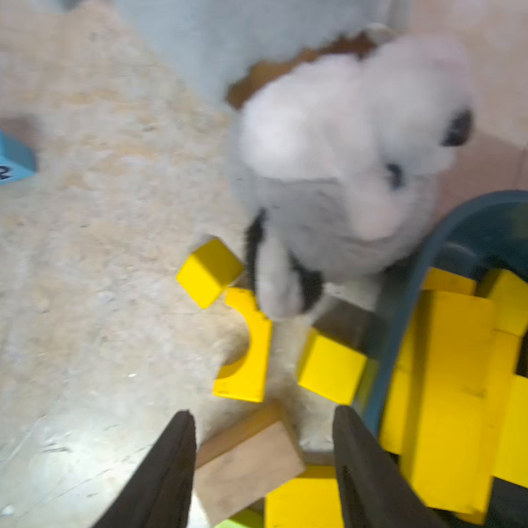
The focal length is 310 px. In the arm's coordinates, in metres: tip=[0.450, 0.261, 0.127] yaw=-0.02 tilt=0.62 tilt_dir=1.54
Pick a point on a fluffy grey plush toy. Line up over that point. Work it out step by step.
Fluffy grey plush toy: pixel (349, 100)
Spot straight below the gripper: (261, 377)
Gap right in the image ≈ 0.032 m
Gap up in the image ≈ 0.111 m
Image right, in the arm's axes = (cos(yaw), sin(yaw)) = (cos(-0.02), sin(-0.02)) = (1.000, -0.020)
Image up, in the arm's axes = (-sin(yaw), cos(yaw)) = (0.020, 1.000)
Move = gap right × image right + gap up × image up = 0.032 × (1.000, -0.020) + 0.111 × (0.020, 1.000) = (0.034, 0.110) m
Goal = tip + move = (0.450, 0.261) + (0.034, 0.110) = (0.484, 0.371) m
Length of the move = √(0.034² + 0.110²) = 0.115 m
Lined up already (within 0.02 m)? 0.115 ≥ 0.02, so no
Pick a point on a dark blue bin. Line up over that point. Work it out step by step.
Dark blue bin: pixel (522, 232)
Spot straight below the gripper: (261, 377)
Gap right in the image ≈ 0.144 m
Gap up in the image ≈ 0.077 m
Image right, in the arm's axes = (cos(yaw), sin(yaw)) = (cos(-0.02), sin(-0.02)) = (1.000, -0.020)
Image up, in the arm's axes = (-sin(yaw), cos(yaw)) = (0.020, 1.000)
Move = gap right × image right + gap up × image up = 0.144 × (1.000, -0.020) + 0.077 × (0.020, 1.000) = (0.146, 0.074) m
Goal = tip + move = (0.450, 0.261) + (0.146, 0.074) = (0.596, 0.335) m
Length of the move = √(0.146² + 0.074²) = 0.164 m
Lined up already (within 0.02 m)? 0.164 ≥ 0.02, so no
